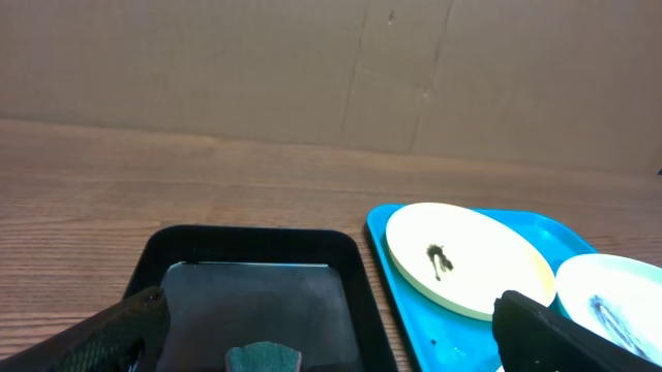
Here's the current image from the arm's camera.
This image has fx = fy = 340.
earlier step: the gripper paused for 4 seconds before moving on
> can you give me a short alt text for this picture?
a gripper's view of a wooden table with a black tray and some white dishes by a blue tray.
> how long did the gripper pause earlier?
it paused for 4 seconds.
> depth from camera for the spot at pixel (420, 76)
Report lengths in meters. Just the number.
0.602
> Estimate, in the real 3D scene, the distance from the spot at pixel (333, 345) to the cardboard wall near (331, 62). Report lengths in meters. Just the number.
0.448
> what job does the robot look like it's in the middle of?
maybe clearing or cleaning dishes
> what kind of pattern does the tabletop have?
wood grain streaks
> camera to the spot at pixel (333, 345) distance pls
Report lengths in meters. Just the number.
0.268
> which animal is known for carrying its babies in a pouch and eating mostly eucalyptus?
the koala
> How do the spot at pixel (114, 335) and the cardboard wall near (331, 62) compare, which is closer to the camera?
spot at pixel (114, 335)
